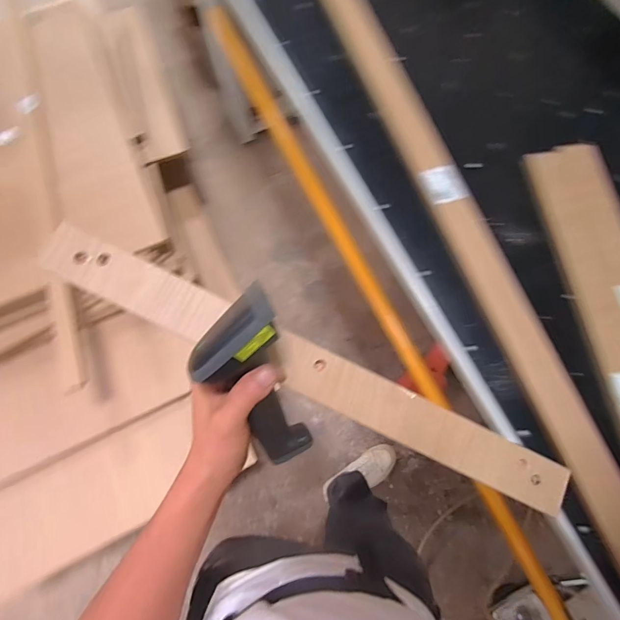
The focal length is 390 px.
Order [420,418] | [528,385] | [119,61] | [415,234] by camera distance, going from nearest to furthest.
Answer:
[420,418] < [528,385] < [415,234] < [119,61]

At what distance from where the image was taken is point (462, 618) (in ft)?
3.74

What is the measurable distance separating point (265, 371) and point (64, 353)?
2.833 ft

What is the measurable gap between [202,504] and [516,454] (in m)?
0.31

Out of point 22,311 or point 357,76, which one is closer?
point 357,76

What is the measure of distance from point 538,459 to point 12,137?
4.688 ft

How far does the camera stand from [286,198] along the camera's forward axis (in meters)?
1.40

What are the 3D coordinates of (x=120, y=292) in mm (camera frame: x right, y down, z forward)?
(-175, -17, 359)

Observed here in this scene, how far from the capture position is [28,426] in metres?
1.08

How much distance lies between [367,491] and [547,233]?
0.89 m

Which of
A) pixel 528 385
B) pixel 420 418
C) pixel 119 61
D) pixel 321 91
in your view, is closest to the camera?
pixel 420 418

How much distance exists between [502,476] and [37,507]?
1.25 m

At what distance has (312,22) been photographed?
65.8 centimetres

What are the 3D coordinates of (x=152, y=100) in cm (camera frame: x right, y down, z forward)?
(-50.2, -66.6, 123.3)

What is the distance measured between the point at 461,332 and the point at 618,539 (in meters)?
0.29

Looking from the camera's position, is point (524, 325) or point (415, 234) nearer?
point (524, 325)

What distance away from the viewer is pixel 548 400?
493 mm

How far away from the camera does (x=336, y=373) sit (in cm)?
38.1

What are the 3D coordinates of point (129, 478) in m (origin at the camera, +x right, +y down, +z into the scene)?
(-0.530, 0.497, 1.139)

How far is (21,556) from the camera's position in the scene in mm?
1086

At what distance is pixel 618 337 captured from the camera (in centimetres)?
51.4

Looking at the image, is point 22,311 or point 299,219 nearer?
point 22,311

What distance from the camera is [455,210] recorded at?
563mm
